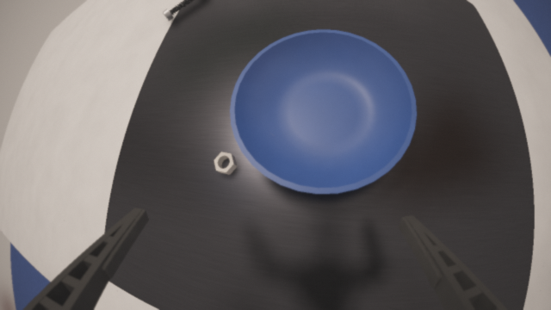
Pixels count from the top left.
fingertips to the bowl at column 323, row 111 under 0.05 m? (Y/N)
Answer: N
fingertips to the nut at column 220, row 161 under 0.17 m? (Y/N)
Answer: Y
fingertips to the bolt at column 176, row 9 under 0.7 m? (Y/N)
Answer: Y
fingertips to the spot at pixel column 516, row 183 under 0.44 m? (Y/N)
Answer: Y
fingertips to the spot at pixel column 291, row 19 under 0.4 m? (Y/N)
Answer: Y
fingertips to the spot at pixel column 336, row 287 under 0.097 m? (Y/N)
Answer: Y
